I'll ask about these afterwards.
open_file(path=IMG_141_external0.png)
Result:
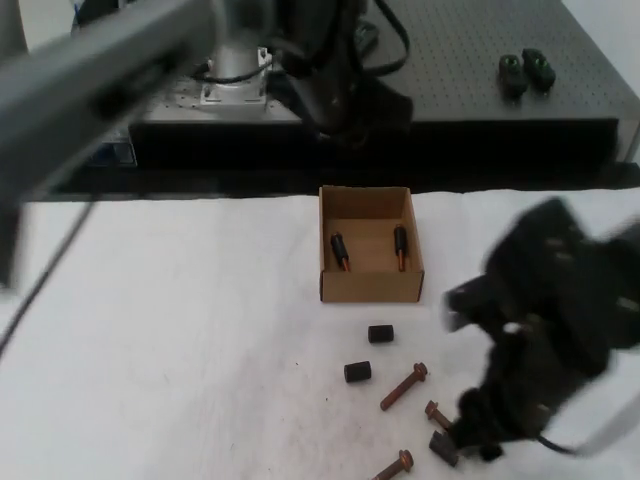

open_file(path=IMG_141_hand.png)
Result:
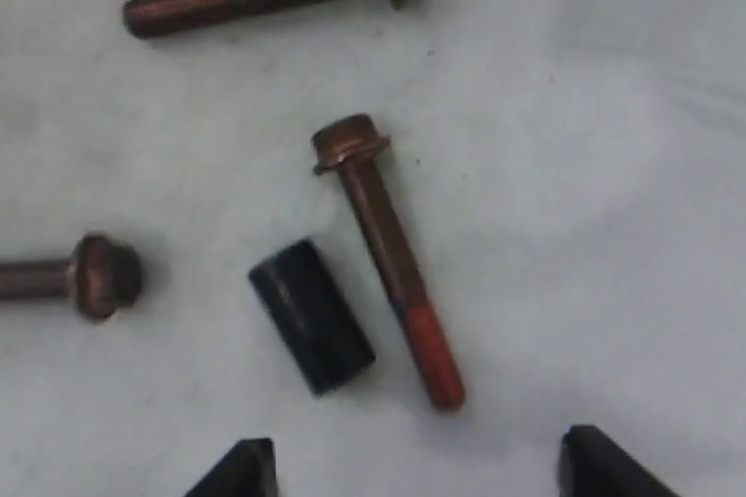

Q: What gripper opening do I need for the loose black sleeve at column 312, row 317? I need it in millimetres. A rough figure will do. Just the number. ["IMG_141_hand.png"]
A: 17
